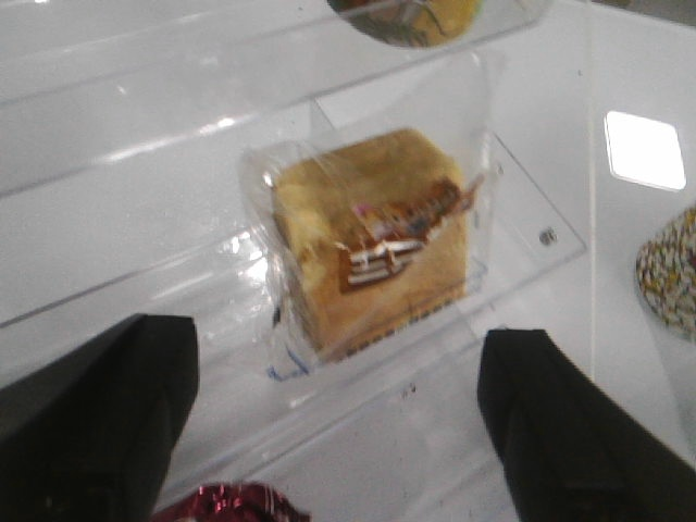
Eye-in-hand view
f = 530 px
### Is point (253, 433) nearer the camera than point (143, 361) is?
No

### I'm wondering how far point (253, 433) is from point (143, 361). Tell me briefly.
roughly 23.6 cm

### How much is the distance from point (420, 449) to point (541, 424)? Answer in a sentence.
They're about 26.3 cm apart.

### For this photo, is point (541, 424) or point (420, 449) closer to the camera? Tell me briefly.
Point (541, 424).

### Find the real distance, not the image one, between point (584, 121) and point (222, 298). Tell me briefly.
Straight line: 36.3 cm.

### Along the viewing direction, how far away is point (222, 298)? Tell me briefly.
Roughly 34.7 cm from the viewpoint.

### Does point (584, 121) or point (216, 362) sit farther from the camera? Answer in a sentence.
The farther one is point (584, 121).

